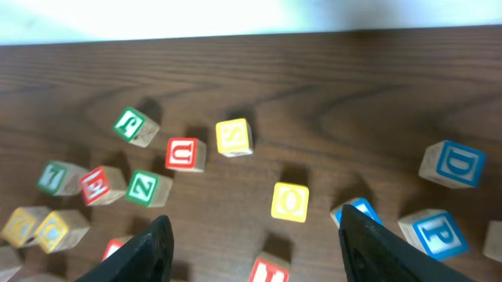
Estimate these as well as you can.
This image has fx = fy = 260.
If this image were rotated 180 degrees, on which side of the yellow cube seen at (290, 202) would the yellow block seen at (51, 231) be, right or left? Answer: right
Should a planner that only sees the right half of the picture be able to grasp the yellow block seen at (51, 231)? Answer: no
